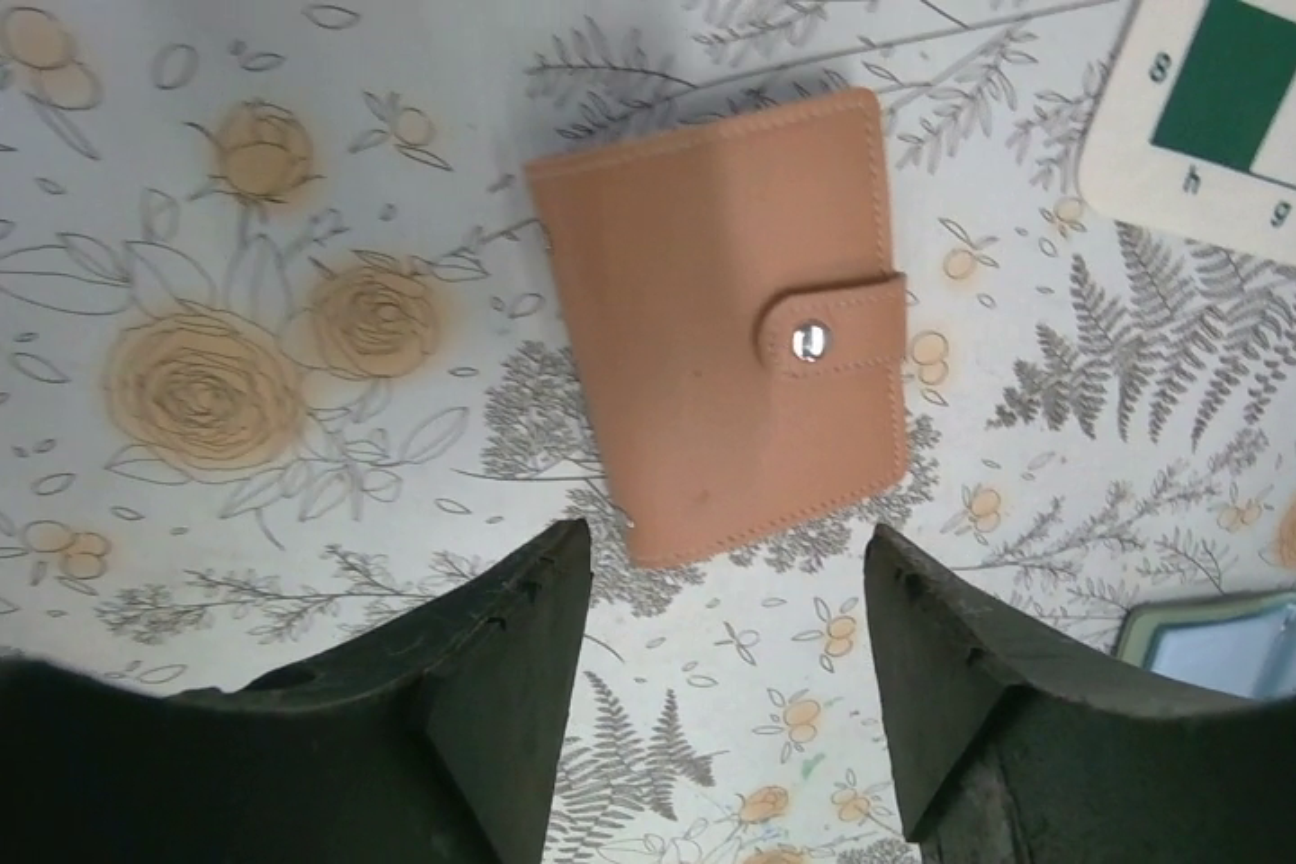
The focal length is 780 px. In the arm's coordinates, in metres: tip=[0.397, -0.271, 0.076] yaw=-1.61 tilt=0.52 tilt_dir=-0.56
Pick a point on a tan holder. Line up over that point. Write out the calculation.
Tan holder: at (715, 368)
Spot straight below the gripper: (675, 445)
Offset right in the image ~ 0.010 m
Offset up in the image ~ 0.019 m
Image right, in the arm's axes = (cos(yaw), sin(yaw)) = (cos(-1.61), sin(-1.61)) = (-0.039, -0.999)
Image up, in the arm's axes = (-sin(yaw), cos(yaw)) = (0.999, -0.039)
Move = offset right * image right + offset up * image up = 0.010 * (-0.039, -0.999) + 0.019 * (0.999, -0.039) = (0.019, -0.011) m
Target = tip + move = (0.397, -0.271) + (0.019, -0.011) = (0.416, -0.282) m
Length of the move = sqrt(0.019**2 + (-0.011)**2) = 0.022 m
Lined up already (within 0.02 m)? 0.022 >= 0.02, so no
